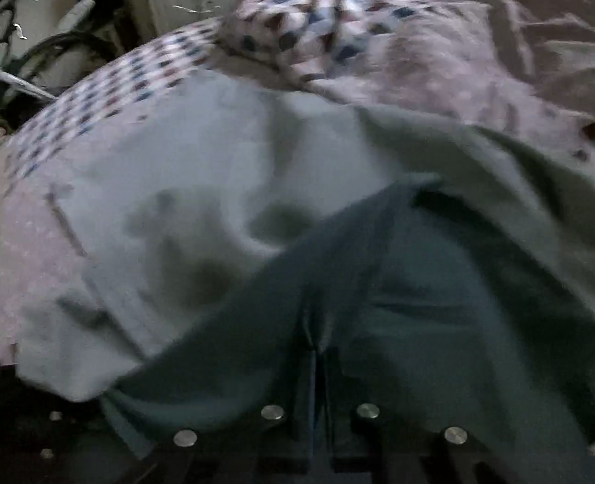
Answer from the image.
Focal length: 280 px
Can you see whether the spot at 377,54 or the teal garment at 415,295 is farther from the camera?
The spot at 377,54.
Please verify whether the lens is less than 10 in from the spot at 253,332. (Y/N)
Y.
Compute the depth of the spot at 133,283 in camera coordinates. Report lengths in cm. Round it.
Around 14 cm.
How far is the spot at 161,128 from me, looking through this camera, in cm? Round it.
Around 25 cm.
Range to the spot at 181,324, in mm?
Around 136 mm.
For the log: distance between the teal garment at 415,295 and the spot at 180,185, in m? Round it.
Around 0.20 m.
